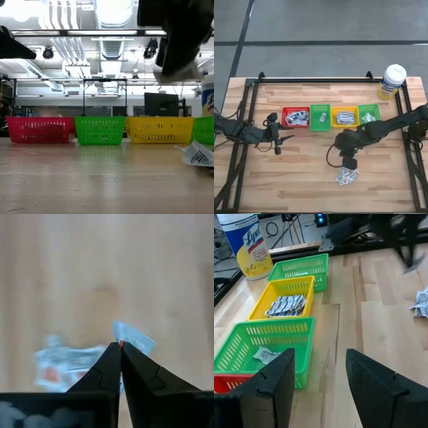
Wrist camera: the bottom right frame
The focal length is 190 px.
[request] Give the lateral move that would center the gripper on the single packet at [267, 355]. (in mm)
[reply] 77 mm to the left
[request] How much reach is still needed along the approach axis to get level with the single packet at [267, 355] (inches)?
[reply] 8.4 in
